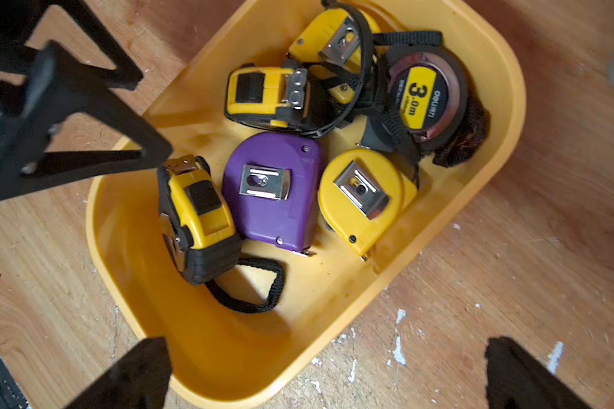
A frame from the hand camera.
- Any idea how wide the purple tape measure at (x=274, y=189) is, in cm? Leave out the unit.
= 6.5
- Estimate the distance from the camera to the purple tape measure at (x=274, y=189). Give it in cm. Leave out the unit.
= 21.9
